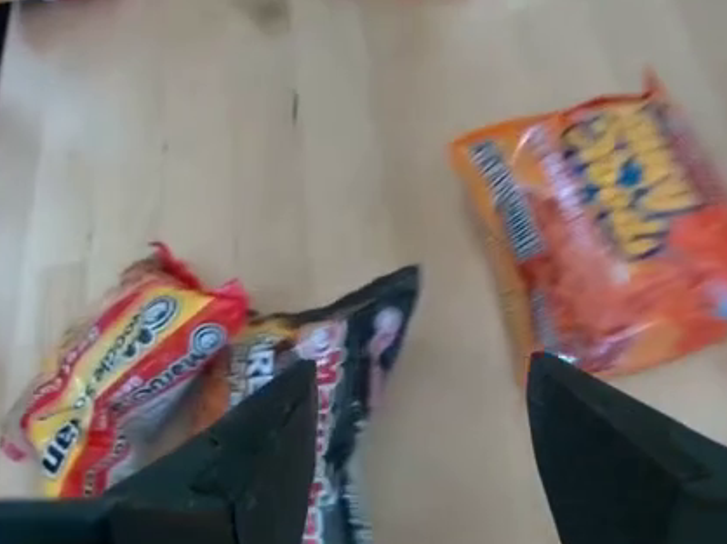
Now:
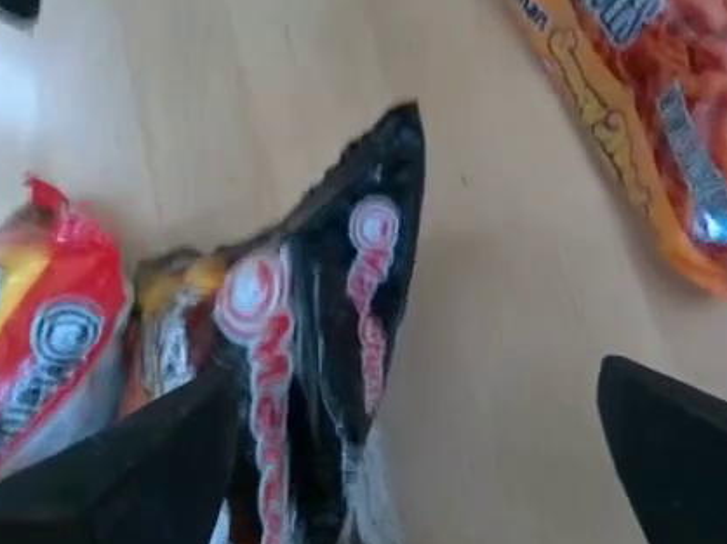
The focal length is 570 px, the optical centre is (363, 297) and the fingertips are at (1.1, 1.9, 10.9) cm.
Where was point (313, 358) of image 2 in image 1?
[352, 380]
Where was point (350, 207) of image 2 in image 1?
[379, 310]
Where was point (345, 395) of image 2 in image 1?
[364, 401]
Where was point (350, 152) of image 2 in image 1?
[377, 281]
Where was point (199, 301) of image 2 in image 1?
[281, 339]
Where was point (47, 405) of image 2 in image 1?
[181, 376]
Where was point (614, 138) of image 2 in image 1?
[513, 304]
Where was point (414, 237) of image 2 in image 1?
[409, 334]
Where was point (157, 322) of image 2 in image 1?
[246, 347]
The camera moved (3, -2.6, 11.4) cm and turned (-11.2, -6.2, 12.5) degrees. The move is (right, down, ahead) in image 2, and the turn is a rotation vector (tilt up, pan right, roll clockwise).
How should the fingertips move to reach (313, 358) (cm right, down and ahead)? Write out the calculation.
In image 1: (352, 380)
Lens distortion: small
Without the rotation = (352, 380) rotated by (11.2, 6.2, -12.5) degrees = (419, 263)
Disparity in x = 419 - 313 = 106 px
Pixels from centre = 419 - 363 = 56 px
Depth = (focal length * move right - pixels from centre * move ahead) / disparity = (570 * 3 - 56 * 11.4) / 106 = (1710 - 638.4) / 106 = 1071.6 / 106 = 10.1 cm
Right of the camera = (x - centre x) * depth / focal length = (313 - 363) * 10.1 / 570 = -0.9 cm
Down from the camera = (y - centre y) * depth / focal length = (358 - 297) * 10.1 / 570 = 1.1 cm
From the fingertips = (right, down, depth) - fingertips = (-0.9, 1.1, 10.1) - (1.1, 1.9, 10.9) = (-2.0, -0.8, -0.8) cm
Is that point where the fingertips would close? yes
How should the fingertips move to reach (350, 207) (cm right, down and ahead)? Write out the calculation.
In image 1: (379, 310)
Lens distortion: small
Without the rotation = (379, 310) rotated by (11.2, 6.2, -12.5) degrees = (432, 187)
Disparity in x = 432 - 350 = 82 px
Pixels from centre = 432 - 363 = 69 px
Depth = (focal length * move right - pixels from centre * move ahead) / disparity = (570 * 3 - 69 * 11.4) / 82 = (1710 - 786.6) / 82 = 923.4 / 82 = 11.3 cm
Right of the camera = (x - centre x) * depth / focal length = (350 - 363) * 11.3 / 570 = -0.3 cm
Down from the camera = (y - centre y) * depth / focal length = (207 - 297) * 11.3 / 570 = -1.8 cm
From the fingertips = (right, down, depth) - fingertips = (-0.3, -1.8, 11.3) - (1.1, 1.9, 10.9) = (-1.4, -3.7, 0.4) cm
Is that point where the fingertips would close? no
